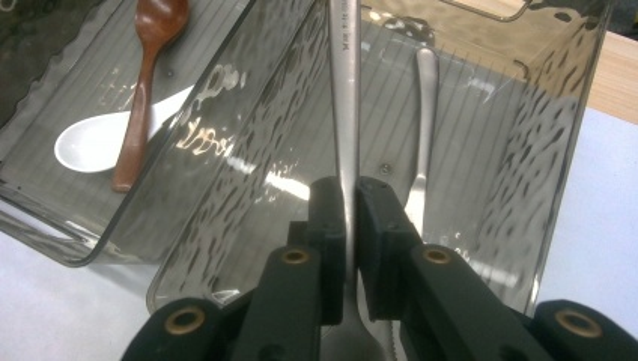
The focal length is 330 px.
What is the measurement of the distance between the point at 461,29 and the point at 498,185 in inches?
4.86

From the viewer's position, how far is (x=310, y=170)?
234mm

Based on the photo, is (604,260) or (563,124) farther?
(604,260)

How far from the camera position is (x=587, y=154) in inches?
9.31

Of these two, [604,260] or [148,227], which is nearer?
[148,227]

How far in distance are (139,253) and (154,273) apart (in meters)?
0.044

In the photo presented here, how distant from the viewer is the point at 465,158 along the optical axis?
9.36 inches

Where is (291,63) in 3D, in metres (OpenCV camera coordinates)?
(-0.015, -0.066, 0.185)

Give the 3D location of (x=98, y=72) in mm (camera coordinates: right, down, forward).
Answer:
(-174, -85, 257)

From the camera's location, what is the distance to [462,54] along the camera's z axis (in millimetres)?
258

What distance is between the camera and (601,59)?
0.889ft

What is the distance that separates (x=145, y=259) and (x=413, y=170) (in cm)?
18.4

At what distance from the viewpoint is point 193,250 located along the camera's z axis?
16.5 centimetres

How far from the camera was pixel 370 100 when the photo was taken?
249mm

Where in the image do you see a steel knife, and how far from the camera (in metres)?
(426,110), 0.242 metres

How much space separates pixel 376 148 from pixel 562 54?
0.433 feet

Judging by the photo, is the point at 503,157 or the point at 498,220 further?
the point at 503,157

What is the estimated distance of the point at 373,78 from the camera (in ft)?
0.830
